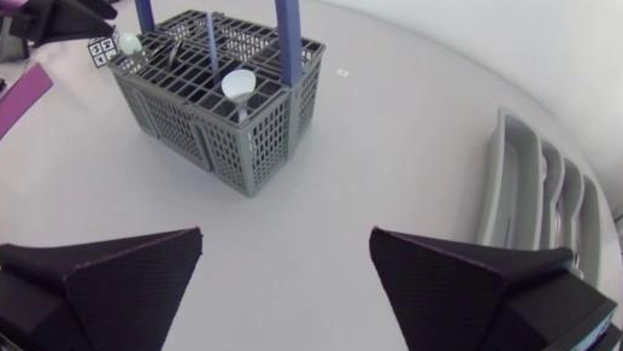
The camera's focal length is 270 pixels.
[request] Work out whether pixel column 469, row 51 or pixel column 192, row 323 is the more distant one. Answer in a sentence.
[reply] It would be pixel column 469, row 51.
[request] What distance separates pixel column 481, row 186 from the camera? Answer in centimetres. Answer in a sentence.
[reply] It's 33.9 cm away.
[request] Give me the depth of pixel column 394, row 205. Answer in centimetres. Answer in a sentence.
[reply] The camera is 31.1 cm from pixel column 394, row 205.
